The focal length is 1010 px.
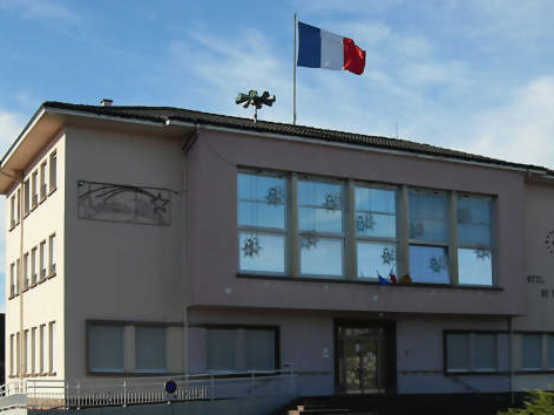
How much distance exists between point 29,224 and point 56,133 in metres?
4.60

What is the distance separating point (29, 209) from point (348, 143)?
35.2ft

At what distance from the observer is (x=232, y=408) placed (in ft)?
87.7

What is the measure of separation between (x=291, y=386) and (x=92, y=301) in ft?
20.1

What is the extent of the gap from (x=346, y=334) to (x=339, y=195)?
14.4 feet

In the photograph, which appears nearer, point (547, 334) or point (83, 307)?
point (83, 307)

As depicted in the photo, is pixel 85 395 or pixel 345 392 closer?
pixel 85 395

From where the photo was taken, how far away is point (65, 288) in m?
27.4

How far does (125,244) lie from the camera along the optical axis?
28344mm

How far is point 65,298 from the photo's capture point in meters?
27.3

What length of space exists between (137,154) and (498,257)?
12422 mm

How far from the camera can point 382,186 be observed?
31.5 m

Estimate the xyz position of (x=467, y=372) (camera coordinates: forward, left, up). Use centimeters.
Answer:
(3317, -630, -545)

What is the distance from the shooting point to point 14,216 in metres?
35.9

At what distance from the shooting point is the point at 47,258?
30.1 meters

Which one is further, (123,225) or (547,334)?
(547,334)

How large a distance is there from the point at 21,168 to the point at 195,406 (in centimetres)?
1226

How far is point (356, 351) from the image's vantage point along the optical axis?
31.4m

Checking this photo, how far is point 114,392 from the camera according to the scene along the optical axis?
88.2ft

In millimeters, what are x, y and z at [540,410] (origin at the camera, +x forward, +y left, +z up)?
(16588, -4356, -3366)

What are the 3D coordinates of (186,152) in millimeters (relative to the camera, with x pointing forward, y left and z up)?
(29357, 2652, 1592)
